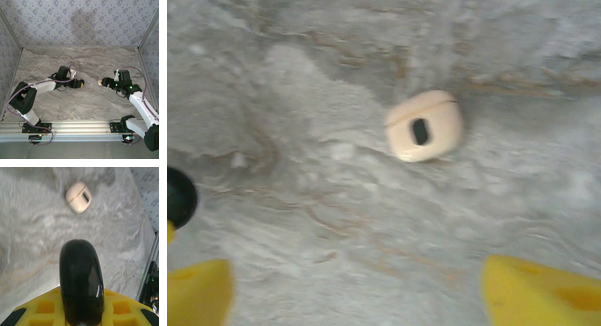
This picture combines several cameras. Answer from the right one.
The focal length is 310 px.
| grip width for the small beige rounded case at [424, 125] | 5.2cm |
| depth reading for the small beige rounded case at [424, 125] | 20.9cm |
